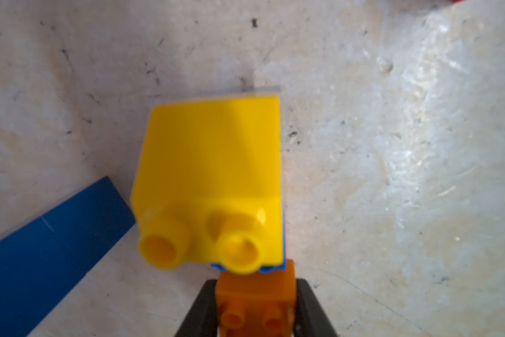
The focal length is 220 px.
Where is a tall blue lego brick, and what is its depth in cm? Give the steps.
Position in the image: (4, 289)
Edge pixels: (5, 237), (50, 310)
Size in the image = sqrt((50 - 5)^2 + (310 - 237)^2) = 86 px
Real size: about 3.1 cm
Distance from the camera = focal length * real size / size in the image = 220 * 3.1 / 86 = 7.9 cm
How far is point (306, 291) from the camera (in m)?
0.08
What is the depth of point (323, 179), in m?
0.11
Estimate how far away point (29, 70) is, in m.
0.11
